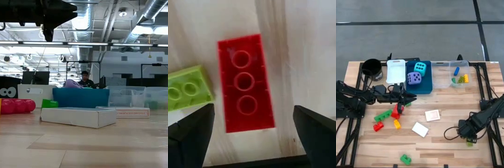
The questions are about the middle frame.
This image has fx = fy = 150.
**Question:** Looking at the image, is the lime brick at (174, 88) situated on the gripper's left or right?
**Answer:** The answer is left.

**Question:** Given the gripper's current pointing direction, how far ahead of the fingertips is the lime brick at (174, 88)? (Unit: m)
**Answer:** About 0.026 m.

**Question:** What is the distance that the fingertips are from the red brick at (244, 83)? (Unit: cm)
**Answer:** 2.1 cm, roughly.

